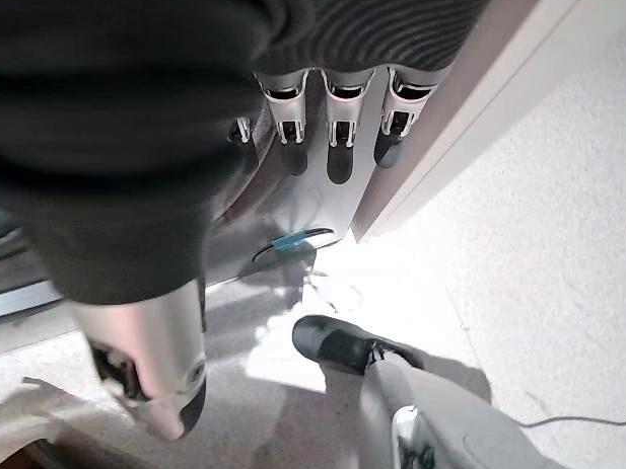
Q1. How much is the distance from the spot at column 511, row 415 to the spot at column 341, row 77?
1. 57.1 inches
2. 35.7 inches
3. 91.2 inches
4. 22.4 inches
A1. 4

Q2. Out of the spot at column 625, row 261 and the spot at column 341, row 77, which one is the farther away?
1. the spot at column 341, row 77
2. the spot at column 625, row 261
A2. 2

Q3. Length of the straight line joining the spot at column 625, row 261 and the spot at column 580, row 386?
1. 17.1 inches
2. 8.9 inches
3. 4.6 inches
4. 32.8 inches
A3. 2

Q4. distance camera the spot at column 503, row 33
1. 5.0 inches
2. 3.3 inches
A4. 1

Q5. From where this photo was taken, how far away is the spot at column 575, row 315?
1. 20.7 inches
2. 43.1 inches
A5. 1

Q6. Estimate the camera's range to the spot at column 580, row 386.
1. 5.6 inches
2. 19.6 inches
3. 12.9 inches
4. 8.5 inches
A6. 2

Q7. Distance of the spot at column 511, row 415 from the lens?
1. 18.9 inches
2. 68.8 inches
3. 36.0 inches
A7. 1

Q8. How far away from the viewer does the spot at column 612, row 413 sit?
1. 31.5 inches
2. 19.4 inches
A8. 2

